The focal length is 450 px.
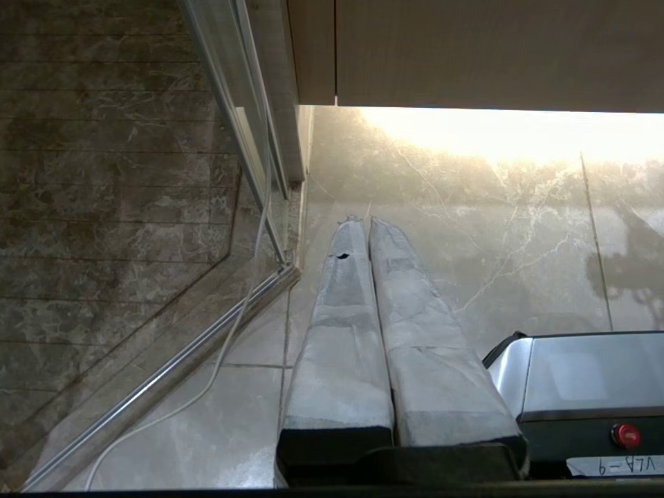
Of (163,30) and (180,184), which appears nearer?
(180,184)

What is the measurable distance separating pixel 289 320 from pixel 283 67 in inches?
16.46

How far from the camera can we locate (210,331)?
2.418ft

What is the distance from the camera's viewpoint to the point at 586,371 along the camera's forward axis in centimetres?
52.3

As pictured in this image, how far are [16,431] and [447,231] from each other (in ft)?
2.66

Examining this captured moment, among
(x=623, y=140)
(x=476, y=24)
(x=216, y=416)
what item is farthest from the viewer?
(x=623, y=140)

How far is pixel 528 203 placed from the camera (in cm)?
86.4

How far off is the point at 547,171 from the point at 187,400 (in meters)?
0.80

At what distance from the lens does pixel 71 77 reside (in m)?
0.97

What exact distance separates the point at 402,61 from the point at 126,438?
720 millimetres

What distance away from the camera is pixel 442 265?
81.9 centimetres

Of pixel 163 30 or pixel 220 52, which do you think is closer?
pixel 220 52

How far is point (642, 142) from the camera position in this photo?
906 mm

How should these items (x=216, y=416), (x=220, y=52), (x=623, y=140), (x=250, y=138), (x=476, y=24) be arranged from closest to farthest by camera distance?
(x=220, y=52) → (x=250, y=138) → (x=476, y=24) → (x=216, y=416) → (x=623, y=140)

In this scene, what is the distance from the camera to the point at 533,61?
0.61 metres

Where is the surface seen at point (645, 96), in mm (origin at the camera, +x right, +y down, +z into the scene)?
(461, -225, 664)

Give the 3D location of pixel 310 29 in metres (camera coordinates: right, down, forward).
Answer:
(-0.031, -0.285, 0.577)

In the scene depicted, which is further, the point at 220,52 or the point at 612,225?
the point at 612,225

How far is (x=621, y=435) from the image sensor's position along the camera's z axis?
1.628ft

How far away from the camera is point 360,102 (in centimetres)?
70.2

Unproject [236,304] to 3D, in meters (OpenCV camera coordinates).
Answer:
(-0.171, 0.098, 0.769)

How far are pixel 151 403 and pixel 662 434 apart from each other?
0.71 meters

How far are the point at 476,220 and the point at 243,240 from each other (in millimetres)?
445
